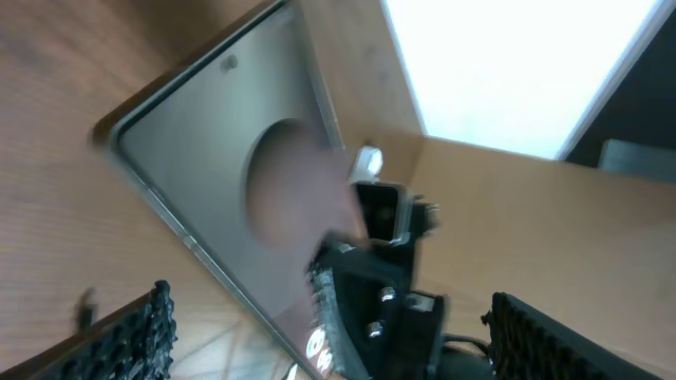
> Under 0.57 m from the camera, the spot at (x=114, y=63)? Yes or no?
yes
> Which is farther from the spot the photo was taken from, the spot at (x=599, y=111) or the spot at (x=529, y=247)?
the spot at (x=529, y=247)
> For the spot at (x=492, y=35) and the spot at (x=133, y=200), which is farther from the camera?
the spot at (x=492, y=35)
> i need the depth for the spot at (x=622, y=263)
0.803 m
